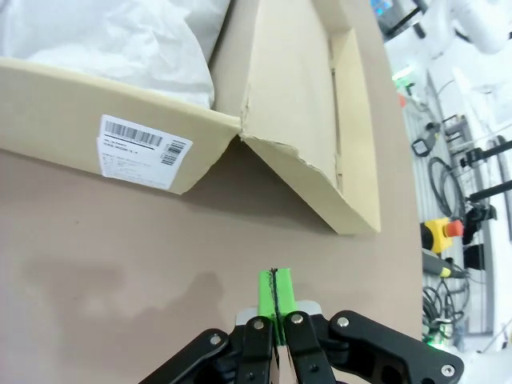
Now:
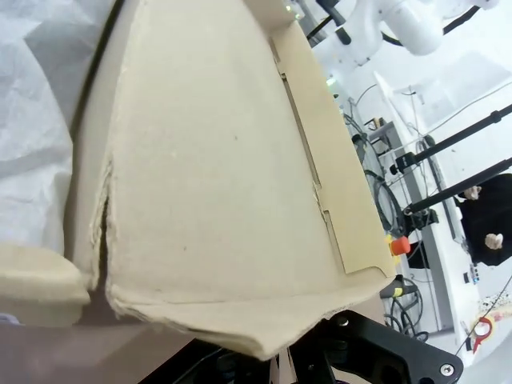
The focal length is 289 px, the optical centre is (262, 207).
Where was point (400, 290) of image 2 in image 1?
[448, 271]
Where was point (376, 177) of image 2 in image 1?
[444, 165]
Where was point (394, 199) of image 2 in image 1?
[459, 189]
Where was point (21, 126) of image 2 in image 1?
[190, 68]
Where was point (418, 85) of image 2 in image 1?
[493, 85]
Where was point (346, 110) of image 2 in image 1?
[423, 98]
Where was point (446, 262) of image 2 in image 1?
[497, 258]
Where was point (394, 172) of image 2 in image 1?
[463, 165]
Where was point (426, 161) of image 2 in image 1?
[494, 158]
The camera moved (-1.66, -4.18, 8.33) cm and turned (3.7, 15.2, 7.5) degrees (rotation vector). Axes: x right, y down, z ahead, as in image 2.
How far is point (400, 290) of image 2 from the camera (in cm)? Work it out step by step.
Same point in image 1: (448, 271)
Lens distortion: too large to triangulate
Depth ≈ 58.2 cm
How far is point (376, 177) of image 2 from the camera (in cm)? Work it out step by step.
Same point in image 1: (444, 165)
Lens distortion: too large to triangulate
Depth ≈ 81.5 cm
